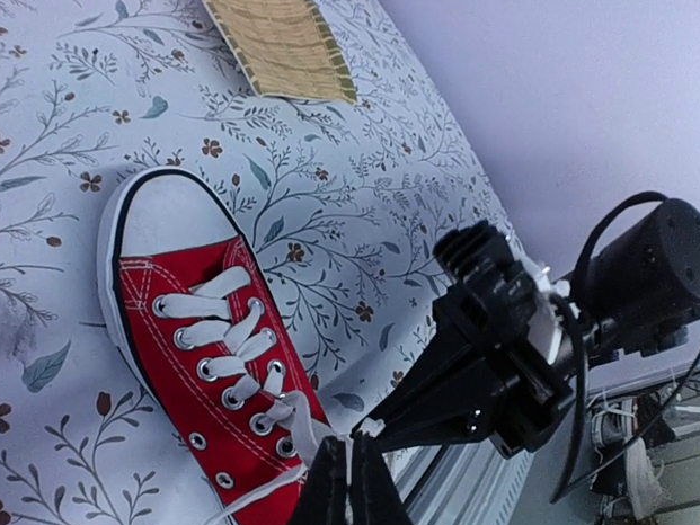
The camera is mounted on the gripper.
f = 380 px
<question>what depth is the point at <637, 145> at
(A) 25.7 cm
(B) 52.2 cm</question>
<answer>B</answer>
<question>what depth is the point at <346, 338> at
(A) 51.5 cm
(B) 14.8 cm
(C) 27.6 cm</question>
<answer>C</answer>
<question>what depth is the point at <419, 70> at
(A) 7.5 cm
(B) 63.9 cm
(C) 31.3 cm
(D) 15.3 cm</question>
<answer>B</answer>
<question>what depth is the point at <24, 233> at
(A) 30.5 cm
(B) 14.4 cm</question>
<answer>B</answer>
